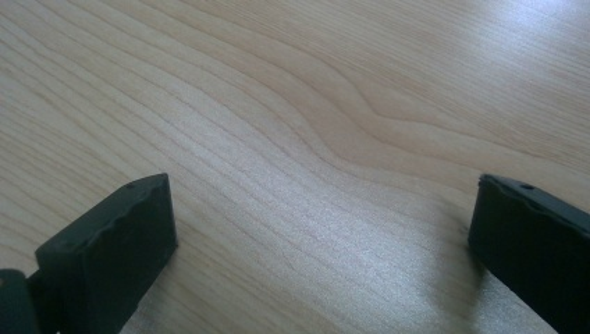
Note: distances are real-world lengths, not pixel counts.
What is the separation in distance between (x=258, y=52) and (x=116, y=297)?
0.354 feet

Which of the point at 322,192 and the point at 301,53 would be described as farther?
the point at 301,53

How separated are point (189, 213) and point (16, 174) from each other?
0.067m

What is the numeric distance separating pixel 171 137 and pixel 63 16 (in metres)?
0.094

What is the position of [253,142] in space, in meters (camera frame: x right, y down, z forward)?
(-0.015, -0.009, 0.113)

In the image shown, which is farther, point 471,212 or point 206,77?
point 206,77

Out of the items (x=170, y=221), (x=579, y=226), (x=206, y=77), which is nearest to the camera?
(x=579, y=226)

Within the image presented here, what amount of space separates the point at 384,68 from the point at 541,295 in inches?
3.78

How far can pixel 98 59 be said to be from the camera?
13.2 centimetres

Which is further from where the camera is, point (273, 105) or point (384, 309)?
point (273, 105)

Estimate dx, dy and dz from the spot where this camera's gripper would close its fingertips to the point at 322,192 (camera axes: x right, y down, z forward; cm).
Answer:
(0.1, 0.2, -0.8)

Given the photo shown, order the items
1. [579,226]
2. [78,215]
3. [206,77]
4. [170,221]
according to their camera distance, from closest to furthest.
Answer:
[579,226]
[170,221]
[78,215]
[206,77]

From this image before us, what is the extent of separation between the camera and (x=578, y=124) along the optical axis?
117mm

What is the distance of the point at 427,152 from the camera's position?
111 millimetres

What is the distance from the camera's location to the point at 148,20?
14.3 cm

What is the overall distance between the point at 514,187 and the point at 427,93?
6.2cm

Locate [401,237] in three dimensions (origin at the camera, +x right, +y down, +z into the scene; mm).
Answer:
(35, 23, 98)

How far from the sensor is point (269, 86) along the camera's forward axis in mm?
125

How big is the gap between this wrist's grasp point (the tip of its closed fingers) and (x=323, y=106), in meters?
0.032

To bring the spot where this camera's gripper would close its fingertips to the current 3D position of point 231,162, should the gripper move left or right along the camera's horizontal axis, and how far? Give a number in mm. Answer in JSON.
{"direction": "left", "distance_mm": 32}

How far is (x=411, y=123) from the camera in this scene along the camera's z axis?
117 millimetres

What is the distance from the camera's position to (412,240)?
9.7 centimetres

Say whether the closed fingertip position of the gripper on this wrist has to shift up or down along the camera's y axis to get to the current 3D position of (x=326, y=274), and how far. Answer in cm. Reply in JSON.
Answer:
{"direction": "down", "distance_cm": 2.7}

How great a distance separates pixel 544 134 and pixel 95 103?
177mm

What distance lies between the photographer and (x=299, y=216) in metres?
0.101

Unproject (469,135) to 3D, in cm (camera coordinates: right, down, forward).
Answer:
(6.7, -1.2, 11.5)

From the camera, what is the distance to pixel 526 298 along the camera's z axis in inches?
2.69
